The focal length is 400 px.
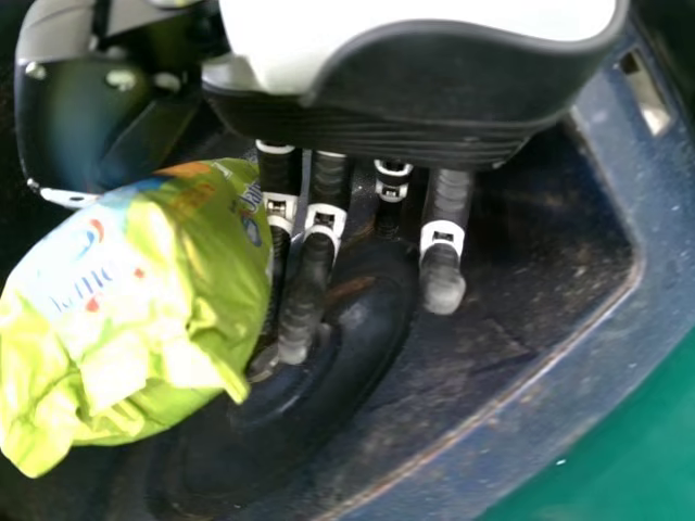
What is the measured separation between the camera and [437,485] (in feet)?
0.334

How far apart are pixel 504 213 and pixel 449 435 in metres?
0.104

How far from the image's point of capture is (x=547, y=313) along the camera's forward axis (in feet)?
0.381

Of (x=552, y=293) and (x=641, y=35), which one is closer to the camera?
(x=641, y=35)

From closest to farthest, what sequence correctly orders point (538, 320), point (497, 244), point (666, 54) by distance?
1. point (666, 54)
2. point (538, 320)
3. point (497, 244)

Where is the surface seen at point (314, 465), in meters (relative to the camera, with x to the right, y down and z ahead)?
(-0.017, 0.082, 0.127)

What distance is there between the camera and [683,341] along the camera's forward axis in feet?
0.340

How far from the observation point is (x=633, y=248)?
0.099 m

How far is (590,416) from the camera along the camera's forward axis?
0.104 meters

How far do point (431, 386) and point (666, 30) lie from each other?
13.0cm

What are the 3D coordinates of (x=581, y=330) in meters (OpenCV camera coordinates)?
(0.062, 0.027, 0.101)

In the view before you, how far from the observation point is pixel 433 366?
13.5 cm

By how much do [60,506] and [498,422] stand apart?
0.250 meters

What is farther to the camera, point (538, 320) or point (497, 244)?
point (497, 244)

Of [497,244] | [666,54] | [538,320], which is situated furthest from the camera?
[497,244]

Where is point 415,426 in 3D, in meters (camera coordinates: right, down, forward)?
(0.017, 0.059, 0.114)

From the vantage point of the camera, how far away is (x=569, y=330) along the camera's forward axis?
0.338ft

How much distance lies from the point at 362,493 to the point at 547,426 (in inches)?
2.31

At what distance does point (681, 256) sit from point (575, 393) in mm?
54

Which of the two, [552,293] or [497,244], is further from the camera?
[497,244]

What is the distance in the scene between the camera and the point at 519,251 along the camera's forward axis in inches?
6.14

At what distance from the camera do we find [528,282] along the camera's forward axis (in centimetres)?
13.7

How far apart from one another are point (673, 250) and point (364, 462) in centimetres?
11.7
